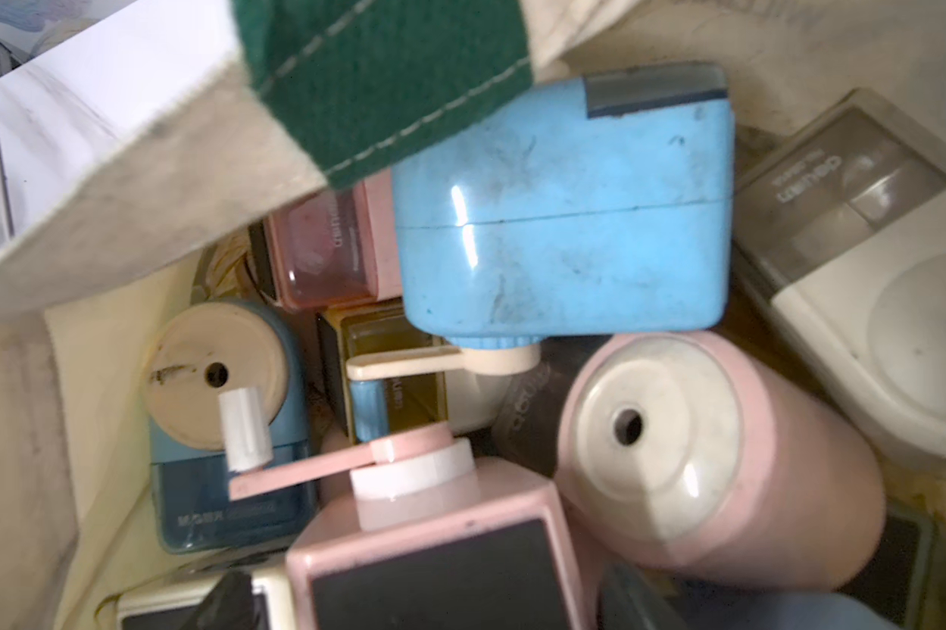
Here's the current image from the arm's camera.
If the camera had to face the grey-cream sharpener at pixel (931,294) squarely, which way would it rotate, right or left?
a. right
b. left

a

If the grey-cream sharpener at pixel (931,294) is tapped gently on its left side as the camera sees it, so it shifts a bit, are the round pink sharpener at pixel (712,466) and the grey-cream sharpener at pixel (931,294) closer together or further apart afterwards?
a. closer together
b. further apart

b

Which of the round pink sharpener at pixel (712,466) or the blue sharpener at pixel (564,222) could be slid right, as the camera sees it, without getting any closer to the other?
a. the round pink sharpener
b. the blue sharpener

a

